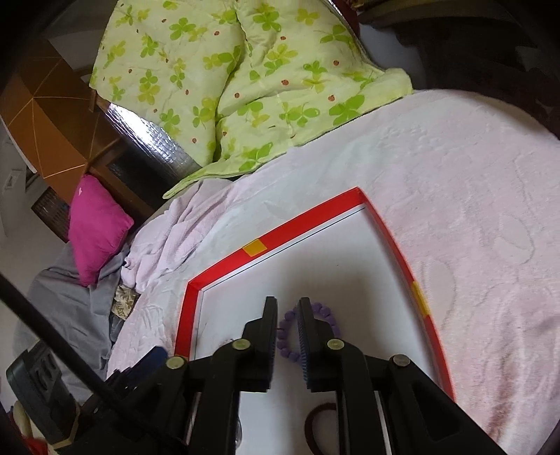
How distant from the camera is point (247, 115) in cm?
56.1

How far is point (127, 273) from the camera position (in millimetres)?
547

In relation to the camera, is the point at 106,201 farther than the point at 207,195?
Yes

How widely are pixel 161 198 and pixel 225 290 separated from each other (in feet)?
2.679

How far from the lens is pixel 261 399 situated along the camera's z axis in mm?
154

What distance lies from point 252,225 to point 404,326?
0.273 metres

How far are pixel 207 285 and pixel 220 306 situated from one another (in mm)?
50

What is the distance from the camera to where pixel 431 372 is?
0.099 meters

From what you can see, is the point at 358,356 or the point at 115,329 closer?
the point at 358,356

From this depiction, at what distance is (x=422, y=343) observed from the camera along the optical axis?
0.115 m

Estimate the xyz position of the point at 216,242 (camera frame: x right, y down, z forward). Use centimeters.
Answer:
(-12.8, -0.9, 39.6)

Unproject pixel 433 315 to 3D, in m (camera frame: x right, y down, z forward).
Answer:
(0.110, 0.051, 0.125)

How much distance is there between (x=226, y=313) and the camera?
245 millimetres

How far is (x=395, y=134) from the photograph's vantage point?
27.3cm

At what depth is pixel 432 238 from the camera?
0.516 feet

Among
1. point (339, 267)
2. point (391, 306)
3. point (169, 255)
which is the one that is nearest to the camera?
point (391, 306)

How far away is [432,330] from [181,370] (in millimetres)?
134

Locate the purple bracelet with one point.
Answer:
[323, 312]
